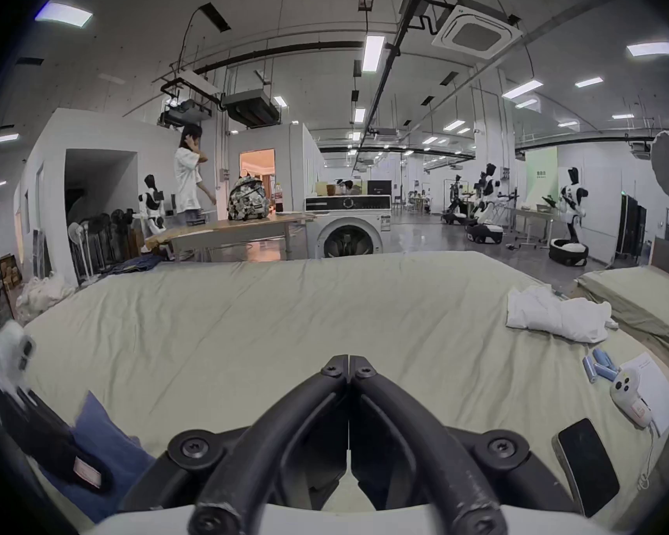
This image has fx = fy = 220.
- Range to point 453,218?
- approx. 596.6 centimeters
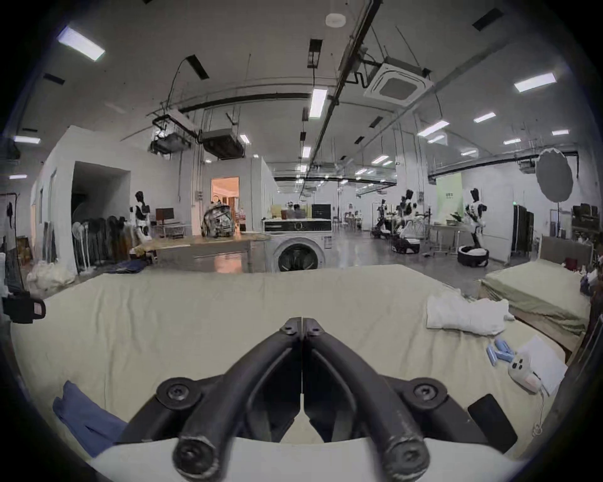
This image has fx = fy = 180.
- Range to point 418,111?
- approx. 467.2 centimeters
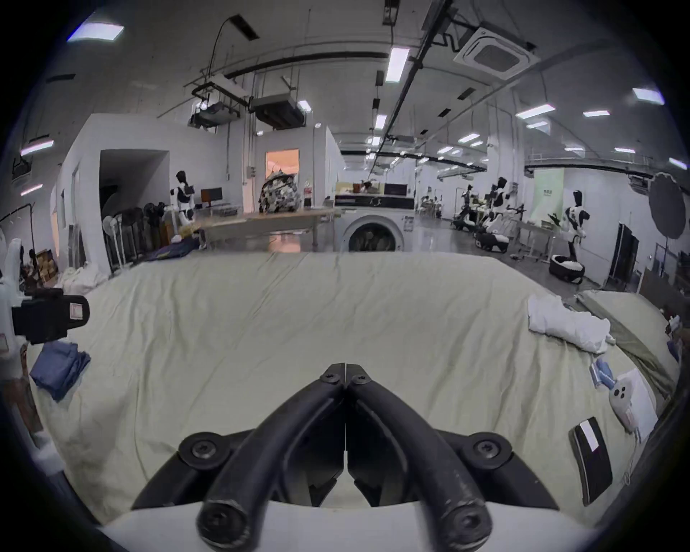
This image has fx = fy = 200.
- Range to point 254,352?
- approx. 34.4 centimeters
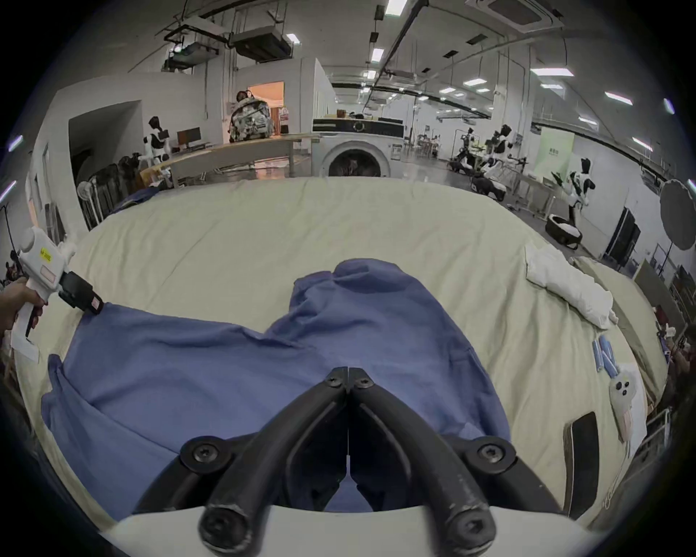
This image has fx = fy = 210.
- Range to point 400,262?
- approx. 33.3 centimeters
